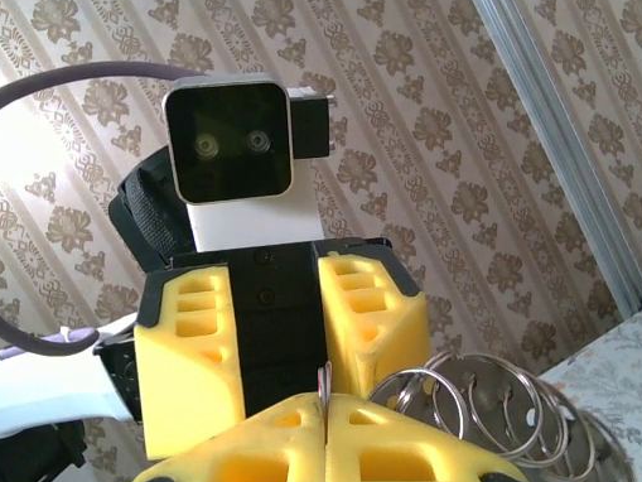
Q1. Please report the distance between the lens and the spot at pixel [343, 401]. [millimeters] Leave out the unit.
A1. 86

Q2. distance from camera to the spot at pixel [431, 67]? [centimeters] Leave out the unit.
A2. 78.6

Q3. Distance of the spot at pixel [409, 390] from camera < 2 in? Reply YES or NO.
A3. NO

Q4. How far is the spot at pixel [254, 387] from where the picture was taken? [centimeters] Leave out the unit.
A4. 18.0

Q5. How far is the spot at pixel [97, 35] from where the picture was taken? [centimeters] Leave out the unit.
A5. 70.6

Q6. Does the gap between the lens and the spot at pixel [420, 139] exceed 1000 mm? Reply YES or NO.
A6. NO

